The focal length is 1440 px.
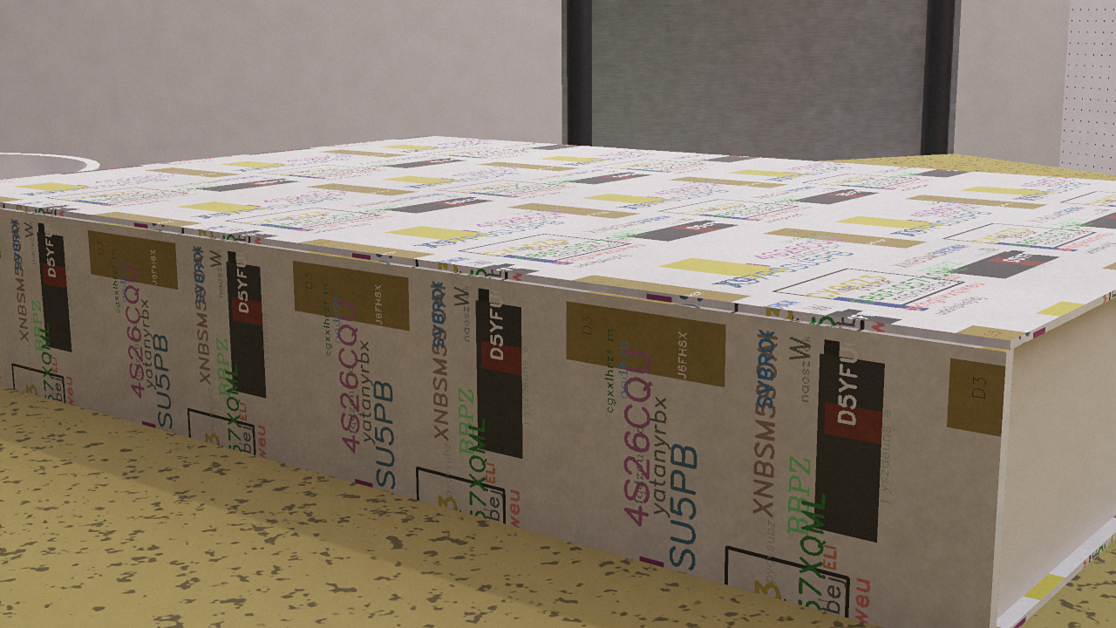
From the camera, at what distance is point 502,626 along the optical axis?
16.0cm

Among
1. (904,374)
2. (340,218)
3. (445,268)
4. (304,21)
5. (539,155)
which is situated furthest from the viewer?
(304,21)

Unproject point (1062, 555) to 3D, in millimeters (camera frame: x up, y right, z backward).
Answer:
(-29, 61, -175)

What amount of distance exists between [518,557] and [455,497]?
2.0 cm

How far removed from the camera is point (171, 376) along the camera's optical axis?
0.761ft

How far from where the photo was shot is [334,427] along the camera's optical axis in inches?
8.26

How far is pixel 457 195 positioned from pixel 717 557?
0.110 m

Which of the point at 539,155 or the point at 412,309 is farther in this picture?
the point at 539,155

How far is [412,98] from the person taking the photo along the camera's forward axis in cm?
303.4

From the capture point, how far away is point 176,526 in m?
0.192

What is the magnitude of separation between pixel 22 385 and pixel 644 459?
0.137 metres

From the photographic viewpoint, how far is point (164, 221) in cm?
23.1

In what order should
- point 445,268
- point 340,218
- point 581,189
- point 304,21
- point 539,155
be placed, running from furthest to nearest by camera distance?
point 304,21
point 539,155
point 581,189
point 340,218
point 445,268

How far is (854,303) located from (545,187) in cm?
11.8

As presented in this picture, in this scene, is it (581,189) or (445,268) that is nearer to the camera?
(445,268)

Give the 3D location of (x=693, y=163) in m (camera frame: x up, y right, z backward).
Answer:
(0.033, 0.030, -0.315)

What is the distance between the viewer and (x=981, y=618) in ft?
0.498

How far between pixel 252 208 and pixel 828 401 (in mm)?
123

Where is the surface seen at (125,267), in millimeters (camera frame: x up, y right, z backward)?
(8, -71, -235)

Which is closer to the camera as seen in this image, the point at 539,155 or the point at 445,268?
the point at 445,268

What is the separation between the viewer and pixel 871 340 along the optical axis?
0.154 m

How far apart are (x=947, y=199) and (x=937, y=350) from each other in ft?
0.364

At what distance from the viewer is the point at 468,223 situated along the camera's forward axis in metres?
0.228
